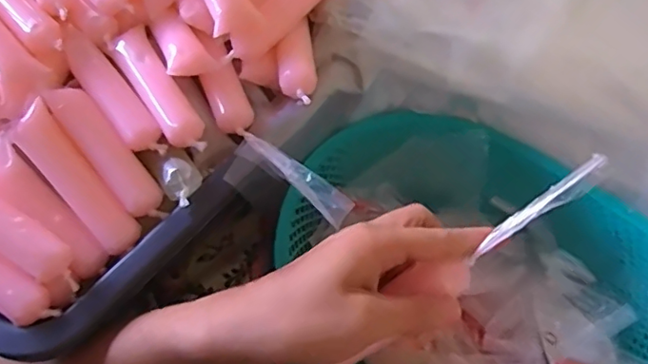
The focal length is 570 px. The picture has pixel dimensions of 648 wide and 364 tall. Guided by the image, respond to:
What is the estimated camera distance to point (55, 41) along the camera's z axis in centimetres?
36.4

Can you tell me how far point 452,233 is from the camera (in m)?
0.315

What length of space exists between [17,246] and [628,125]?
1.371 ft

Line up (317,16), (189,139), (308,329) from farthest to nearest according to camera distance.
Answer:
(317,16)
(189,139)
(308,329)

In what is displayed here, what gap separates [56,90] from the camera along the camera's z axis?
0.355 m

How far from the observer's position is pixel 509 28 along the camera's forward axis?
0.427 m

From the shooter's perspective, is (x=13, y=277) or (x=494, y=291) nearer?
(x=13, y=277)

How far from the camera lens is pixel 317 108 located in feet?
1.303

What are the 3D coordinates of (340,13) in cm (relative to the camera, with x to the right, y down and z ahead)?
(1.0, -12.2, 41.2)

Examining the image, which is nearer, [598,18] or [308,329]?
[308,329]

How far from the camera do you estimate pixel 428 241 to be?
30.9cm

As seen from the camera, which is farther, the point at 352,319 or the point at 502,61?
the point at 502,61

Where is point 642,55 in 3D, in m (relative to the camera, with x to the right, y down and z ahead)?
(0.226, -0.091, 0.436)

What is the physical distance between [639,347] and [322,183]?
266 millimetres

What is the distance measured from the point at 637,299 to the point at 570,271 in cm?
4.7

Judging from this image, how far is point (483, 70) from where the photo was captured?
1.372 ft

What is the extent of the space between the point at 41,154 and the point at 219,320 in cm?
17.5

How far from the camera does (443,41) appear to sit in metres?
0.398

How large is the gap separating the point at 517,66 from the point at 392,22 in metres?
0.096

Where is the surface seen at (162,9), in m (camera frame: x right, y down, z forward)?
(-0.117, -0.124, 0.396)

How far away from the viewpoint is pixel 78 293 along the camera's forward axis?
33.2 centimetres

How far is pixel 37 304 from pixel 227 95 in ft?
0.576

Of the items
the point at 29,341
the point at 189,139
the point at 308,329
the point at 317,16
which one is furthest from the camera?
the point at 317,16
